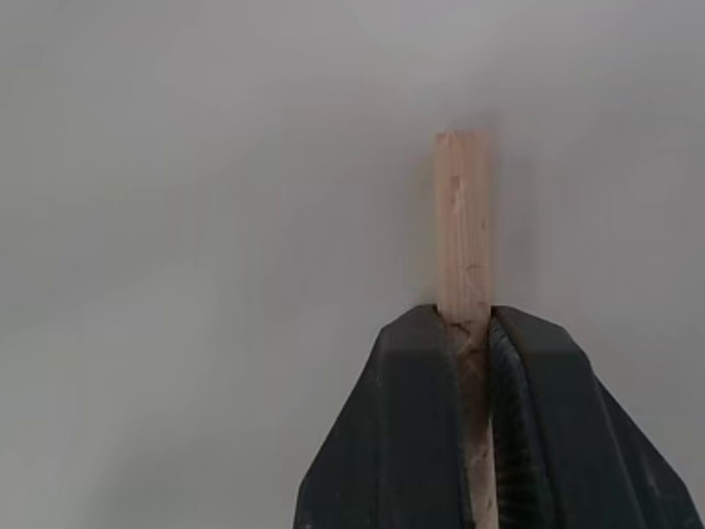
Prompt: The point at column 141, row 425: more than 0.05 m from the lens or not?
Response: Yep.

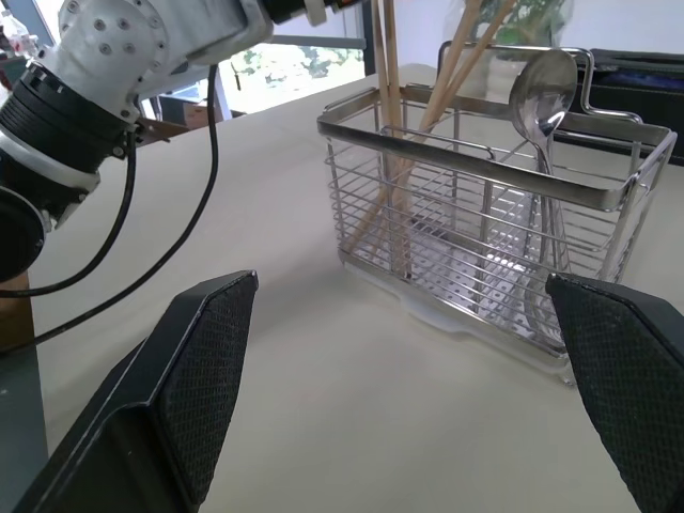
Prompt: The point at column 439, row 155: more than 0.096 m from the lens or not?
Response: Yep.

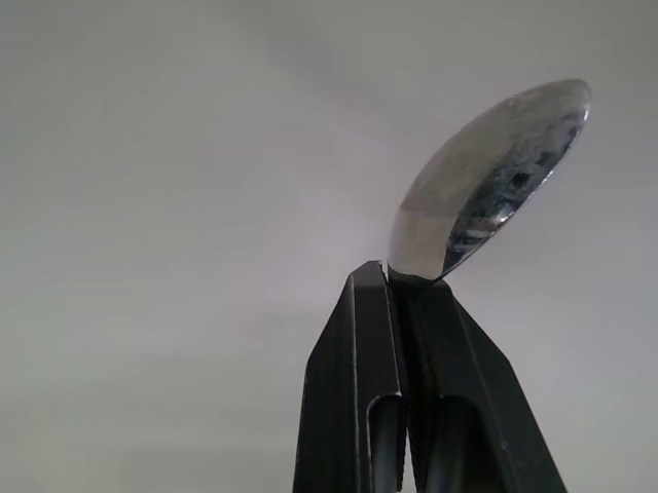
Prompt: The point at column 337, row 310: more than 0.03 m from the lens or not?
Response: Yep.

